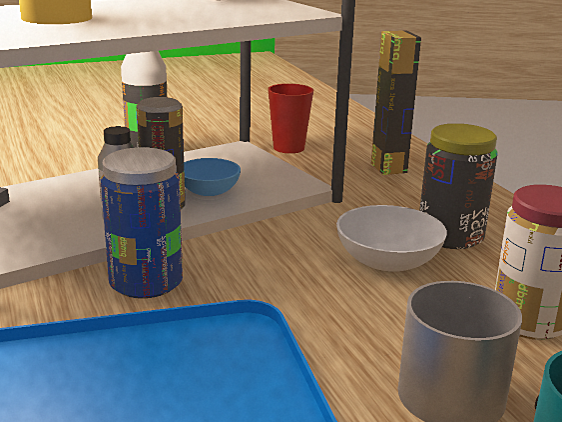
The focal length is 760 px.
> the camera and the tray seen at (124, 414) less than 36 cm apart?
No.
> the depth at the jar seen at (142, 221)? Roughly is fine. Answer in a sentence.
It's about 74 cm away.
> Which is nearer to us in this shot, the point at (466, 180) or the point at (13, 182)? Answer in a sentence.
The point at (466, 180) sits closer.
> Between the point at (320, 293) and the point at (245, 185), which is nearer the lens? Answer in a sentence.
I'd say the point at (320, 293).
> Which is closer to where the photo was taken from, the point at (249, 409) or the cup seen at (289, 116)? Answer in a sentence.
The point at (249, 409) is closest.
